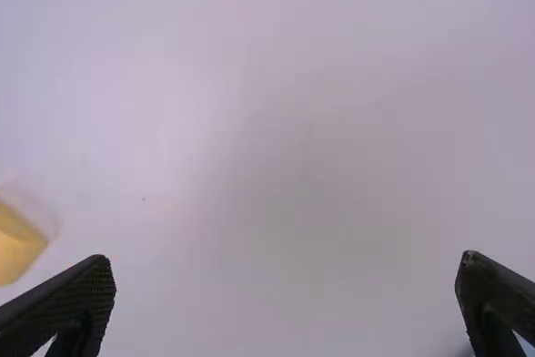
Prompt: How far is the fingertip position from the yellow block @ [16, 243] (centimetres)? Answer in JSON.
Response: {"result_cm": 19.5}

